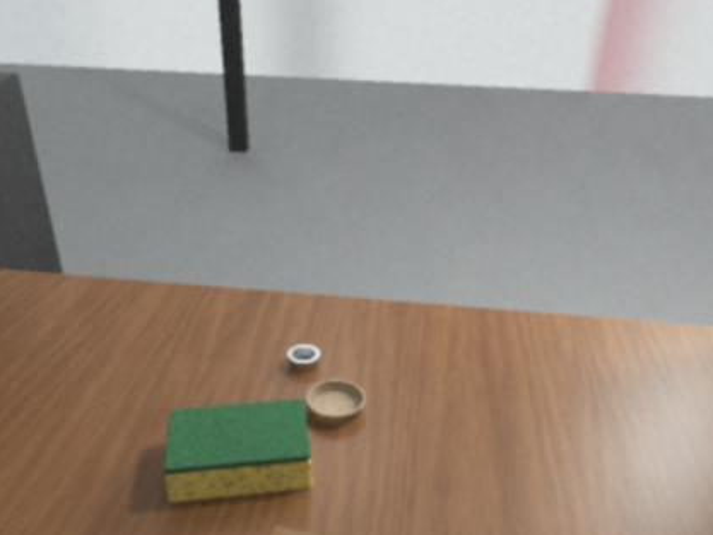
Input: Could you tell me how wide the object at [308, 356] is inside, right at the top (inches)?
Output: 1.0
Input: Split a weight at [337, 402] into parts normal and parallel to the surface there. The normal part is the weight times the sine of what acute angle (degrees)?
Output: 90
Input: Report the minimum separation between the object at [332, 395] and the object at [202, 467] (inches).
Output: 0.6
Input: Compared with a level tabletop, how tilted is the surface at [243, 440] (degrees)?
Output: 0
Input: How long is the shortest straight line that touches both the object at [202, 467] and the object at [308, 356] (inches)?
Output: 3.3
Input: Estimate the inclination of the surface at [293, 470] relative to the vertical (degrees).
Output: 1
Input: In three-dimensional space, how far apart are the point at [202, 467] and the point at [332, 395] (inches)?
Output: 6.5
